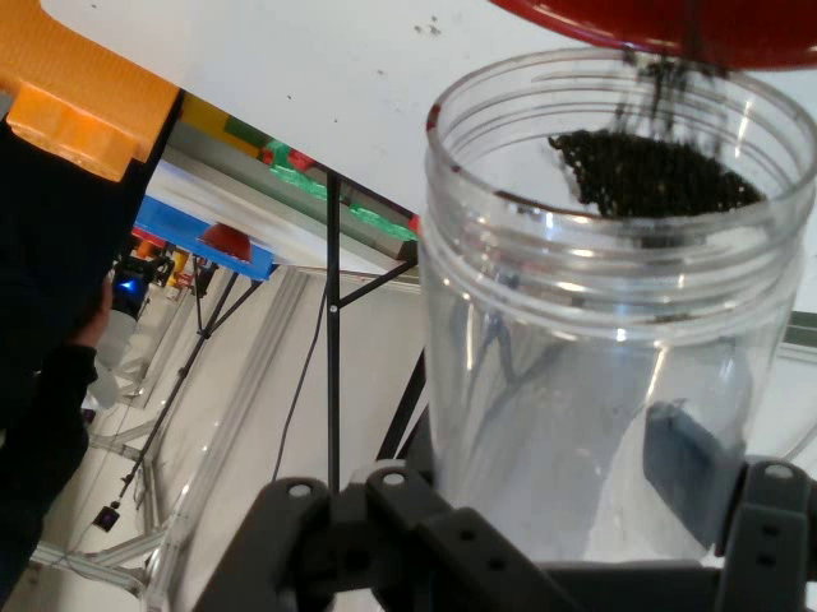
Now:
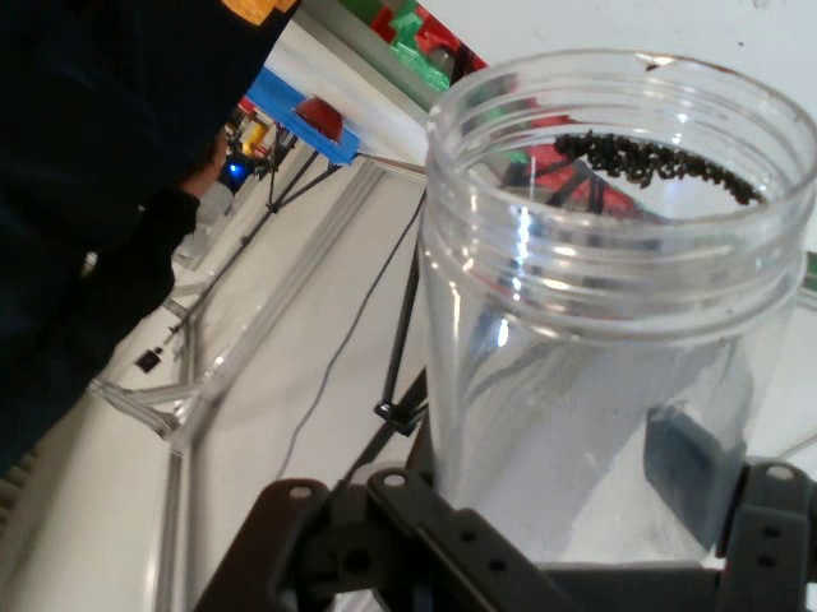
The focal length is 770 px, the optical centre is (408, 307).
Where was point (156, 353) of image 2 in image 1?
[113, 508]
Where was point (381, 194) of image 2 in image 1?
[309, 297]
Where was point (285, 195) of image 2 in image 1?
[215, 318]
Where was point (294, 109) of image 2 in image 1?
[198, 238]
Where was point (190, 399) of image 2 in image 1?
[158, 549]
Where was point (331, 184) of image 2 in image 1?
[259, 298]
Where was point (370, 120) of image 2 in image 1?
[274, 236]
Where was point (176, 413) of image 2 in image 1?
[147, 567]
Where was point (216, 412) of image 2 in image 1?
[187, 557]
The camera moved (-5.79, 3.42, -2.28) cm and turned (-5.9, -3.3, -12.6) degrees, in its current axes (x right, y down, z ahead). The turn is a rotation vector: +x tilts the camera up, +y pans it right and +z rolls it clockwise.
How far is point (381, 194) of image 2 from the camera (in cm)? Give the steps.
In image 1: (309, 297)
Lens distortion: small
Without the rotation = (309, 297) rotated by (5.9, 3.3, 12.6) degrees = (366, 202)
Shift in x = 366 - 381 = -15 px
Pixels from centre = 366 - 408 = -42 px
Depth = (focal length × move right - pixels from centre × move ahead) / shift = (770 × (-5.79) - (-42) × (-2.28)) / (-15) = (-4458.3 - 95.76) / (-15) = -4554.06 / (-15) = 303.6 cm
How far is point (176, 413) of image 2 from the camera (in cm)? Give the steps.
In image 1: (147, 567)
Lens distortion: small
Without the rotation = (147, 567) rotated by (5.9, 3.3, 12.6) degrees = (162, 423)
Shift in x = 162 - 176 = -14 px
Pixels from centre = 162 - 408 = -246 px
Depth = (focal length × move right - pixels from centre × move ahead) / shift = (770 × (-5.79) - (-246) × (-2.28)) / (-14) = (-4458.3 - 560.88) / (-14) = -5019.18 / (-14) = 358.5 cm
